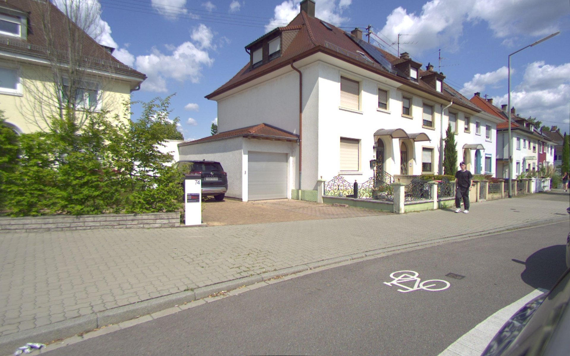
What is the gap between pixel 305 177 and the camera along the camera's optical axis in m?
13.5

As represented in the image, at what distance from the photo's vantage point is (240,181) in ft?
41.2

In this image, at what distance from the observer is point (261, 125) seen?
1482 cm

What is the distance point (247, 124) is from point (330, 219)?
410 inches

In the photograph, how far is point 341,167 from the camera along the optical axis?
14146 millimetres

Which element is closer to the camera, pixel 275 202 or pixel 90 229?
pixel 90 229

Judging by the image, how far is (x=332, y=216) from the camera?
8981mm

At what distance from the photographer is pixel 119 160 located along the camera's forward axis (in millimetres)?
6839

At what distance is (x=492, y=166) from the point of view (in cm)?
2797

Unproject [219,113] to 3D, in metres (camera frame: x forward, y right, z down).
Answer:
(19.91, -4.16, -3.95)

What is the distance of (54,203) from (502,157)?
4082 centimetres

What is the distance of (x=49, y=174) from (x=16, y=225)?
1.11m

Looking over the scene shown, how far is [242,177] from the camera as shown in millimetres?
12458

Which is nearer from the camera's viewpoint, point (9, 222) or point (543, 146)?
point (9, 222)

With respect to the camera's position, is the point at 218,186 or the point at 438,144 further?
the point at 438,144

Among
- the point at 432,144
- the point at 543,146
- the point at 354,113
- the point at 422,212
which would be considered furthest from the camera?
the point at 543,146

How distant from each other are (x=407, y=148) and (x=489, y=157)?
14742 mm

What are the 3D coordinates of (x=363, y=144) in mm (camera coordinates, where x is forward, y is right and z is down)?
(14886, 4153, -1491)

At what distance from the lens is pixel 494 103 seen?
3946 centimetres

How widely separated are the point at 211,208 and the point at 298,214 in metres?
3.09

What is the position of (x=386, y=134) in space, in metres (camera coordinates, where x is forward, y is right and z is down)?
(16.21, 5.82, -2.13)

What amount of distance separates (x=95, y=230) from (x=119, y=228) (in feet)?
1.48

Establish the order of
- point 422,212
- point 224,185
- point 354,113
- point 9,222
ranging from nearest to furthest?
point 9,222
point 422,212
point 224,185
point 354,113
